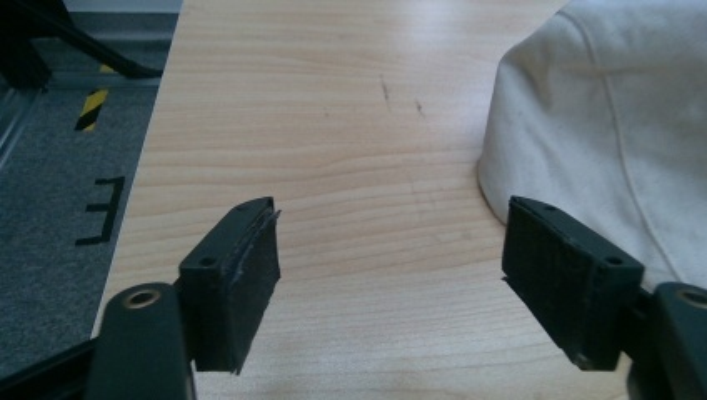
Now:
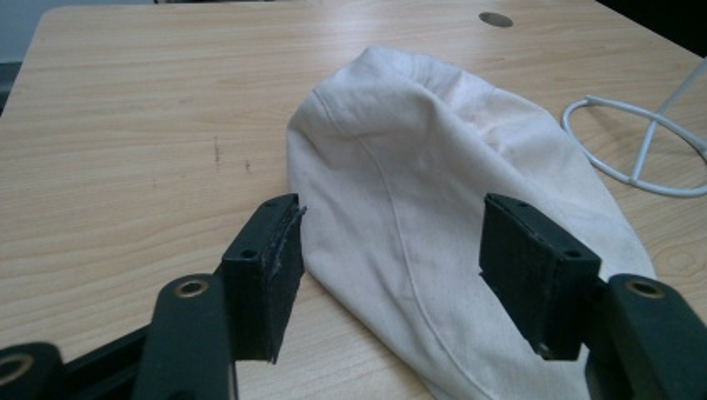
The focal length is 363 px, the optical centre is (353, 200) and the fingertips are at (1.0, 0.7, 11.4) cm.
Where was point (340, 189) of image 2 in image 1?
[557, 137]
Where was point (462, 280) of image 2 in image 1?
out of view
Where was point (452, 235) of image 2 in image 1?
out of view
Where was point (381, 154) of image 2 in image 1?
[625, 98]
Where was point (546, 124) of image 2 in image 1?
out of view
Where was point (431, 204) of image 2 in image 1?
[687, 164]
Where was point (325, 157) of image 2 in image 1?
[548, 98]
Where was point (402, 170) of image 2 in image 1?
[650, 121]
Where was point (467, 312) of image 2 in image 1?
out of view
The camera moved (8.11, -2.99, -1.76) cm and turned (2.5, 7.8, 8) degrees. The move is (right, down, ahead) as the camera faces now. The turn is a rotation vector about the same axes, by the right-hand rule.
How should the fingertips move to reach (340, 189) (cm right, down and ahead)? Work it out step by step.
In image 1: (557, 137)
Lens distortion: small
With the camera's turn undone = (557, 137) rotated by (-2.5, -7.8, -8) degrees = (486, 134)
Disparity in x = 486 − 340 = 146 px
Pixels from centre = 486 − 353 = 133 px
Depth = (focal length × move right − pixels from centre × move ahead) ÷ disparity = (363 × 8.11 − 133 × (-1.76)) ÷ 146 = (2943.93 − (-234.08)) ÷ 146 = 3178.01 ÷ 146 = 21.8 cm
Right of the camera = (x − centre x) × depth ÷ focal length = (340 − 353) × 21.8 ÷ 363 = -0.8 cm
Down from the camera = (y − centre y) × depth ÷ focal length = (189 − 200) × 21.8 ÷ 363 = -0.7 cm
From the fingertips = (right, down, depth) − fingertips = (-0.8, -0.7, 21.8) − (1.0, 0.7, 11.4) = (-1.8, -1.4, 10.4) cm
Between the fingers? no
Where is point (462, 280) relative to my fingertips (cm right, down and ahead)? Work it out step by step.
In image 1: out of view, so can't triangulate
Depth by eye ≈ 18.0 cm
Right of the camera = (x − centre x) × depth ÷ focal length = (462 − 353) × 18.0 ÷ 363 = 5.4 cm
Down from the camera = (y − centre y) × depth ÷ focal length = (280 − 200) × 18.0 ÷ 363 = 4.0 cm
From the fingertips = (right, down, depth) − fingertips = (5.4, 4.0, 18.0) − (1.0, 0.7, 11.4) = (4.4, 3.3, 6.6) cm
Between the fingers? no
